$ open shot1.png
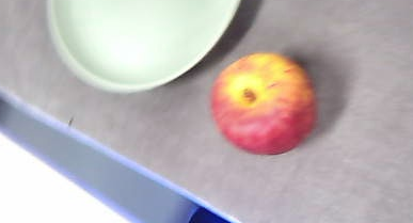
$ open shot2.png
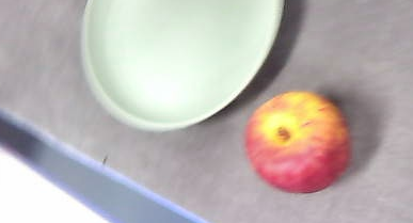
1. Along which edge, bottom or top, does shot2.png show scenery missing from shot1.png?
Top.
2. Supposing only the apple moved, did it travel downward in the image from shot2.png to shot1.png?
No.
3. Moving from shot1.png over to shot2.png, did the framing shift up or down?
Up.
